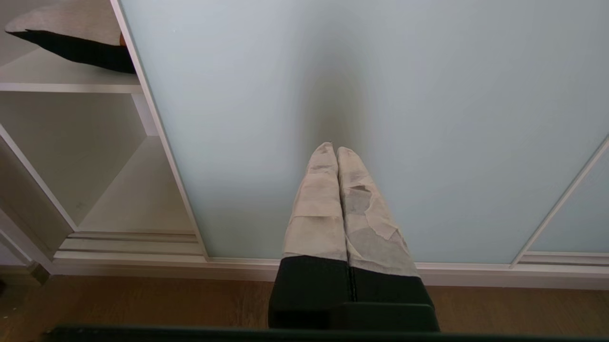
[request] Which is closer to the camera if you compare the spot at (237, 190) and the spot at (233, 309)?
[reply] the spot at (237, 190)
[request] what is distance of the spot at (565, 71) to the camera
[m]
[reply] 0.479 m
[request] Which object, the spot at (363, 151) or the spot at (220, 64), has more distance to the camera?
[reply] the spot at (363, 151)
